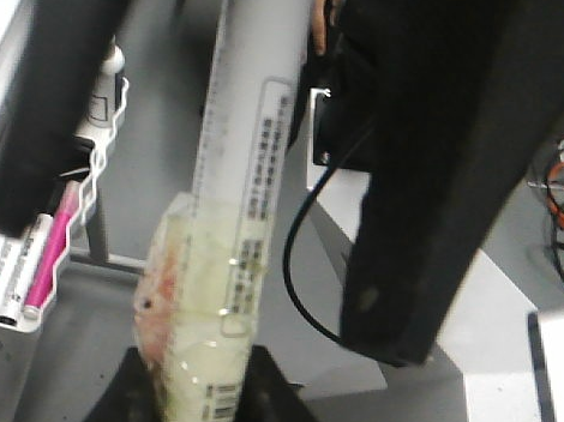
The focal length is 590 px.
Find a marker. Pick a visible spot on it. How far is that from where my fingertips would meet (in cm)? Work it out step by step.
Where the fingertips would meet: at (195, 390), depth ≈ 11.6 cm
Marker: at (30, 257), depth ≈ 50.4 cm
Forward = object depth - fingertip depth = 50.4 - 11.6 = 38.8 cm
Right of the fingertips ≈ -14.1 cm
Down from the fingertips ≈ -0.3 cm
Total distance = sqrt(forward^2 + right^2 + down^2) = sqrt(38.8^2 + (-14.1)^2 + (-0.3)^2) = 41.3 cm
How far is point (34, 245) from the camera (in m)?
0.510
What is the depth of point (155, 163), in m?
1.442
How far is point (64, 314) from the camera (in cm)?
118.2
